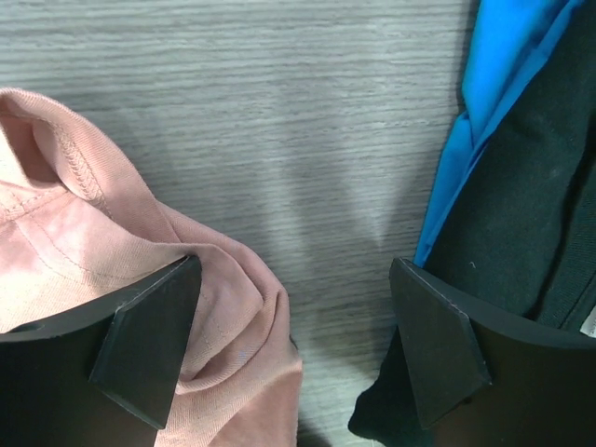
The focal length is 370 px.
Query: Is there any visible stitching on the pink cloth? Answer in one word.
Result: Yes
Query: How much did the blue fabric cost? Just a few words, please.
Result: Can't tell from the photo.
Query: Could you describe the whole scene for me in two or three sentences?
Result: A crumpled pink piece of fabric with stitched seams lies on the left of a grey, wood-grained surface, while black and bright blue fabric lies on the right. Two dark gripper fingers reach in from the lower left and lower right, with bare surface visible between the fabrics.
Query: Can you tell me whether the spot at (438, 319) or the point near (535, 214) is closer to the camera?
Result: The spot at (438, 319)
Query: How distant is the spot at (402, 365) from the point near (535, 214)? Round it. Don't use digits.
Result: Seven centimetres
